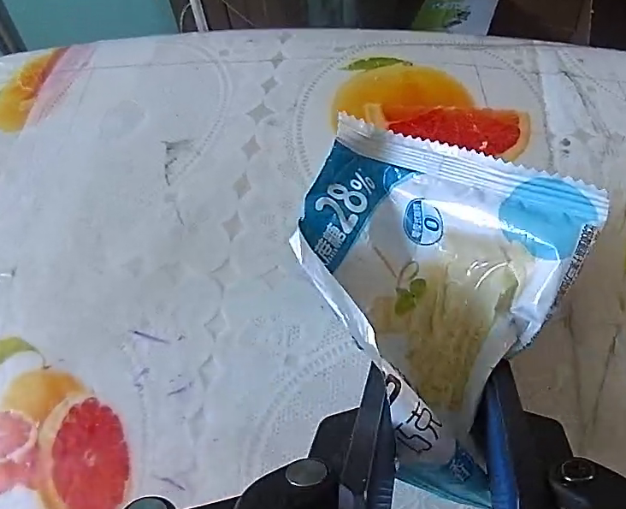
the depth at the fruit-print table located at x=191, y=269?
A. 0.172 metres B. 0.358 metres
A
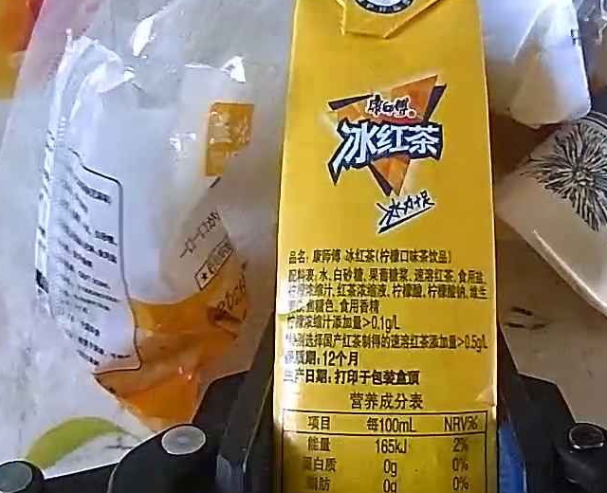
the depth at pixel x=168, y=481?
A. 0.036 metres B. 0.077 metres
B
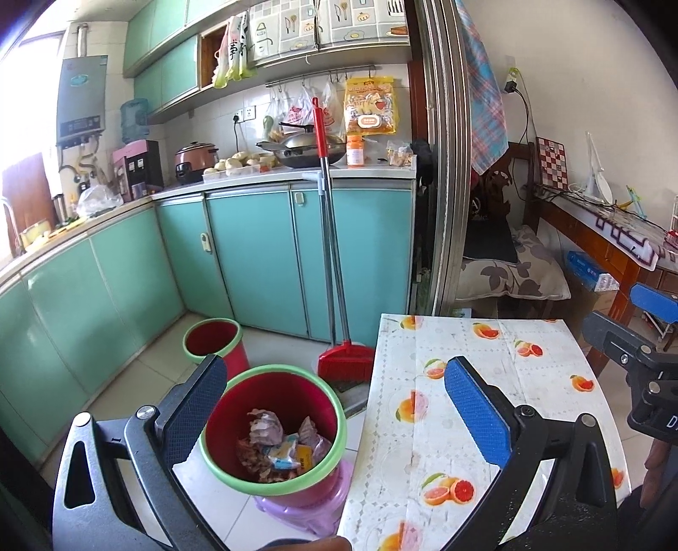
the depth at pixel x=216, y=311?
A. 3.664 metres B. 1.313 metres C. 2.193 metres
B
